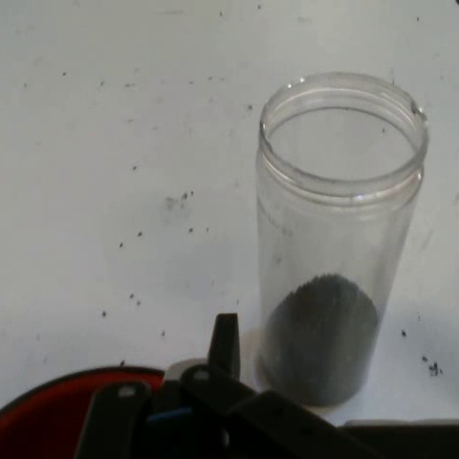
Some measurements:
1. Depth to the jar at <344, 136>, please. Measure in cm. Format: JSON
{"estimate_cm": 23.9}
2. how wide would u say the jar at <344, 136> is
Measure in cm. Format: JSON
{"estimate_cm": 6.0}
